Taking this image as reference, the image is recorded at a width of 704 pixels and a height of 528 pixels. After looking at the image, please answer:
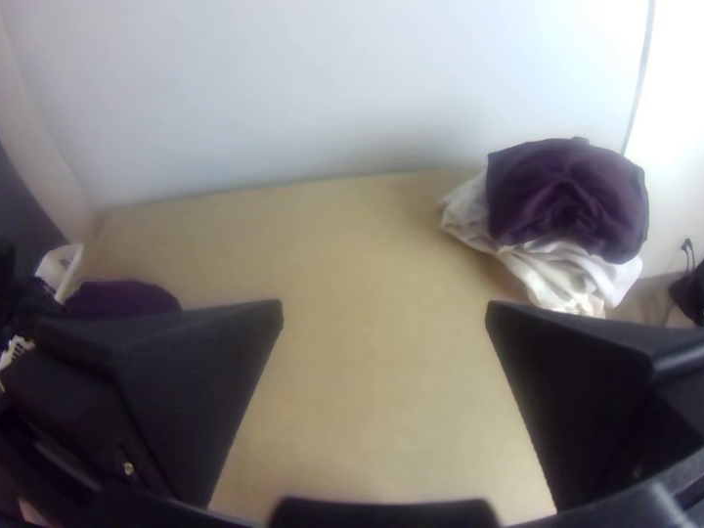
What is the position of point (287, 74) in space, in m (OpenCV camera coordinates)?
(-0.147, -0.398, 0.628)

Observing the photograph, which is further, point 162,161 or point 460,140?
point 162,161

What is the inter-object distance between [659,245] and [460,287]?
110.2 centimetres

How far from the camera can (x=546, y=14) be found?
1.422 feet

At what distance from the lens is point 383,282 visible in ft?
1.701

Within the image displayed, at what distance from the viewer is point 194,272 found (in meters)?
0.623

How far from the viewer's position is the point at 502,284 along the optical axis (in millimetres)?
464

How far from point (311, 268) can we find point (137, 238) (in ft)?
1.737

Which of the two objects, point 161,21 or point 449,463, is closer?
point 449,463

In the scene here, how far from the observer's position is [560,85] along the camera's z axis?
0.551 meters

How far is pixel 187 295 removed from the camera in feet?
1.931

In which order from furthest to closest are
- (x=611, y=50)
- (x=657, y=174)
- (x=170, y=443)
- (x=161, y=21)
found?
(x=657, y=174)
(x=161, y=21)
(x=611, y=50)
(x=170, y=443)

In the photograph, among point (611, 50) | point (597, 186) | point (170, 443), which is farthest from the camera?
point (611, 50)

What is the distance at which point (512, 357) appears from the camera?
3.46 inches

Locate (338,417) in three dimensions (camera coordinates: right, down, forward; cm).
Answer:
(-2.1, 19.9, 40.5)

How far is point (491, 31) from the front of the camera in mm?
495

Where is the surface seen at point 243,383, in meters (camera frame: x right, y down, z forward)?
(-0.030, 0.034, 0.087)

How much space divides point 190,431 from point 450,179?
641 mm

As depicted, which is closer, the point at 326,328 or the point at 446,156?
the point at 326,328

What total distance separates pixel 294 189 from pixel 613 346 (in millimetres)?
710

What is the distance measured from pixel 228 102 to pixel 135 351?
2.600 ft

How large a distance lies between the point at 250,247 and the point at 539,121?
2.261 feet

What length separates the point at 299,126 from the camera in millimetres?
732
